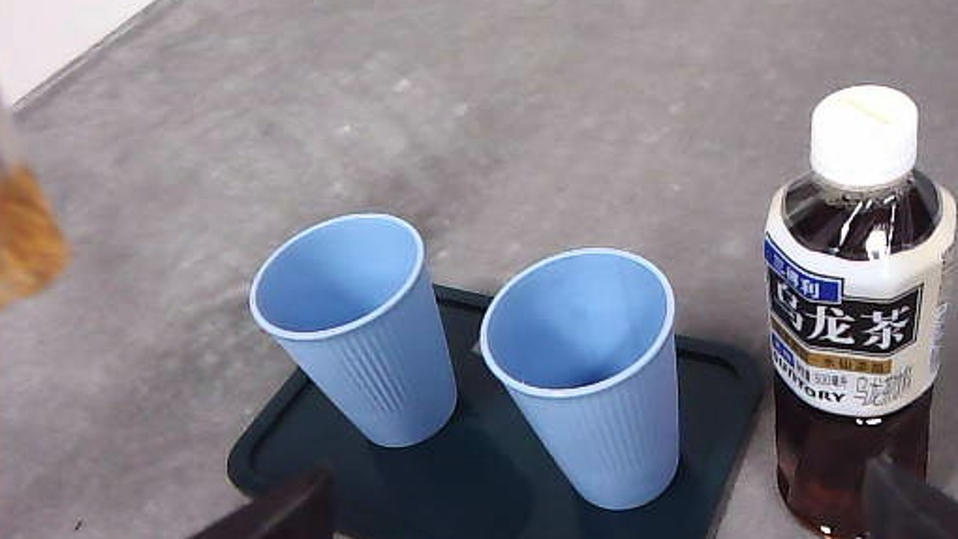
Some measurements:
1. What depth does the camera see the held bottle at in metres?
0.332
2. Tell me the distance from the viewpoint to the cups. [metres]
0.374
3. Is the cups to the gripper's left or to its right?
left
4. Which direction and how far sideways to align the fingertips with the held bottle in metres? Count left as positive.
0.230
